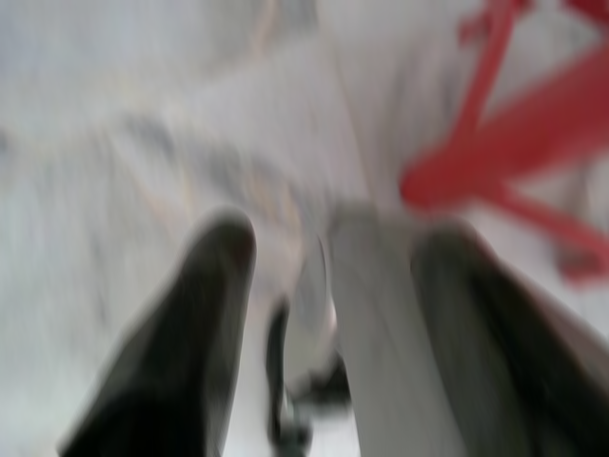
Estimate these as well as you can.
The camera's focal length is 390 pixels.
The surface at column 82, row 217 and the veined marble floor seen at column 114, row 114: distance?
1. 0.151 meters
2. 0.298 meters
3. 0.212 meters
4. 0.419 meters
1

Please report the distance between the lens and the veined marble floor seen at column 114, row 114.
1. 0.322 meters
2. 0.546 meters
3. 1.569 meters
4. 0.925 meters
2

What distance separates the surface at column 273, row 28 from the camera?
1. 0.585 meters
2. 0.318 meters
1

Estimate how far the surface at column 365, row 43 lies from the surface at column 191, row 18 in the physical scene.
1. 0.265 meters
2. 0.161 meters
1

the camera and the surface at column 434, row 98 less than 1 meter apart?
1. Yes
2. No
1

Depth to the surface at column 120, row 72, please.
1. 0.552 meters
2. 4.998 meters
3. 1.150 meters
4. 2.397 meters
1

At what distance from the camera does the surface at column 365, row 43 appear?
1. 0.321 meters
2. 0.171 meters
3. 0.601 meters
3

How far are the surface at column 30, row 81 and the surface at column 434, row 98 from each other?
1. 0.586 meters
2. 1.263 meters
1

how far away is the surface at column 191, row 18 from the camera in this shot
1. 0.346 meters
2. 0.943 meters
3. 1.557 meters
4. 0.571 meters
4

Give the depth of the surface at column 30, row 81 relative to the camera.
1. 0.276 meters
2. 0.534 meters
2

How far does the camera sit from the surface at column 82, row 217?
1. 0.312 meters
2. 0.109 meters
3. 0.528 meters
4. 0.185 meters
3

